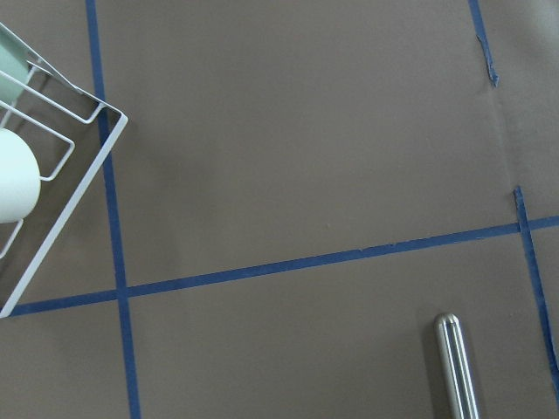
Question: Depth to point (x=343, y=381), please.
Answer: 38.5 cm.

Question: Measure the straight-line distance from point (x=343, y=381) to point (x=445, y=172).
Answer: 22.8 cm.

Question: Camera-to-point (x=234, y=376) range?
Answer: 38.3 cm.

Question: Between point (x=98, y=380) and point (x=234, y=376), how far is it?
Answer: 12.8 cm.

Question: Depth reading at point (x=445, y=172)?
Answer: 40.8 cm.

